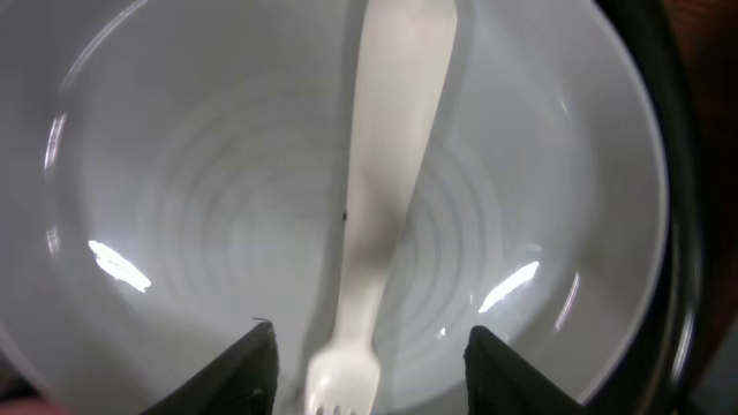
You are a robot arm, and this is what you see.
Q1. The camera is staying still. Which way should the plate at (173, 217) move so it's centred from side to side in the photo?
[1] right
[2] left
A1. 1

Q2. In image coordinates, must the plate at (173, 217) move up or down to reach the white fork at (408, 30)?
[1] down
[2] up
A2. 2

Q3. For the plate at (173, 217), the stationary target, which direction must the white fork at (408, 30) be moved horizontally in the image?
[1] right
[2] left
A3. 2

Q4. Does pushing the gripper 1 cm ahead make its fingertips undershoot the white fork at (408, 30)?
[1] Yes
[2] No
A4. 1

